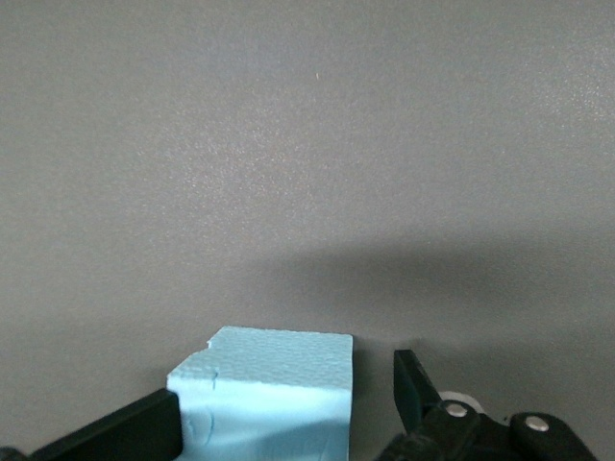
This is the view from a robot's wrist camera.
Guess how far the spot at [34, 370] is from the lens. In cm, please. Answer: Approximately 17.7 centimeters.
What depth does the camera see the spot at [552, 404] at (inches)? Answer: It's roughly 6.2 inches from the lens.
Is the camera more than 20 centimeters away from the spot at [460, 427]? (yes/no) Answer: No.
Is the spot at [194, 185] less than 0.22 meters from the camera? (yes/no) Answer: Yes.
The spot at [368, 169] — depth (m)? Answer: Somewhere near 0.161 meters.
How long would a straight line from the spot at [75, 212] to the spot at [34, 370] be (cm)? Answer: It's about 7.9 centimeters.
